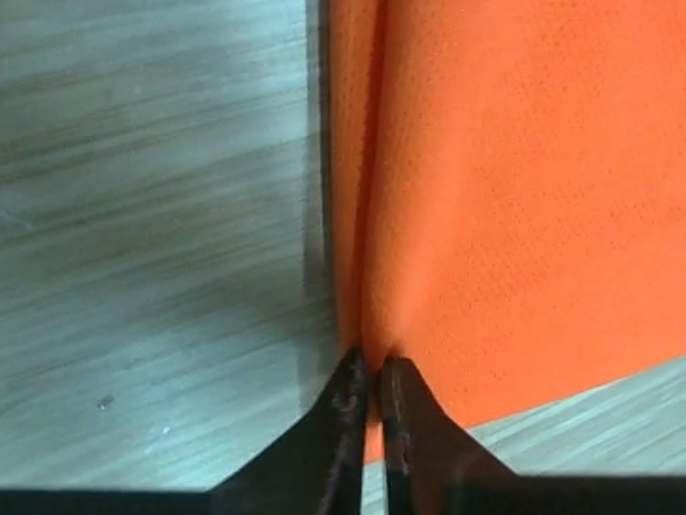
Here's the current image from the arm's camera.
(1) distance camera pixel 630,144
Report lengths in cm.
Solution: 15.3 centimeters.
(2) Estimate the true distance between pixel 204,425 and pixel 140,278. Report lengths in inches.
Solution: They're about 1.5 inches apart.
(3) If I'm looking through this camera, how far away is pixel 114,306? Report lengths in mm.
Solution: The camera is 123 millimeters from pixel 114,306.
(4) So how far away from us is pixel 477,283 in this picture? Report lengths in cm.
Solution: Around 15.5 centimeters.
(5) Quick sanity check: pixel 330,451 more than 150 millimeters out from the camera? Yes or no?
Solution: no
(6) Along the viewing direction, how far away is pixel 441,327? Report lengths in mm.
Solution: That's 157 millimeters.
